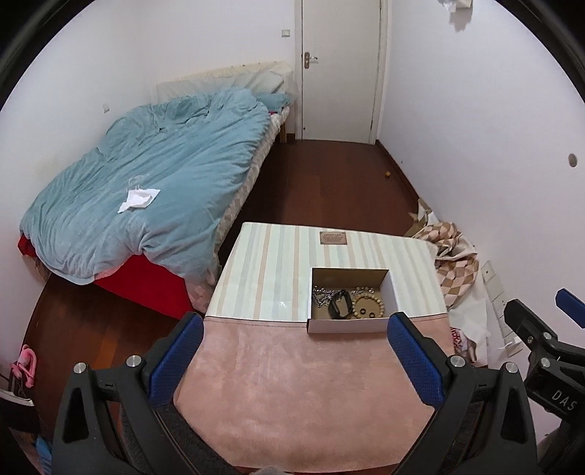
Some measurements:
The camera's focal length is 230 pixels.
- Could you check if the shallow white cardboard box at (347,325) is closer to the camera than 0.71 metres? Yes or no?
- yes
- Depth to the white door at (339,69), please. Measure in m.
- 1.714 metres
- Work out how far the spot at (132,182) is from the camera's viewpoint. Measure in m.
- 0.679 metres
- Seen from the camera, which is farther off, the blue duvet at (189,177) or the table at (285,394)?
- the blue duvet
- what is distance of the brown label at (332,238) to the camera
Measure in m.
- 0.625 metres
